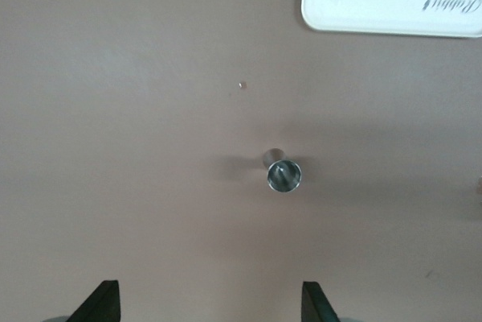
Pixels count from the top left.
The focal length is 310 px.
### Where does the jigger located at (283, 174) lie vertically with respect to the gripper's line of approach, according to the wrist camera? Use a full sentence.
The gripper's vertical error to the jigger located at (283, 174), expressed in its own frame, is 49 mm up.

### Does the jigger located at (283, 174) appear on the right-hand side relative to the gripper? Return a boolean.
true

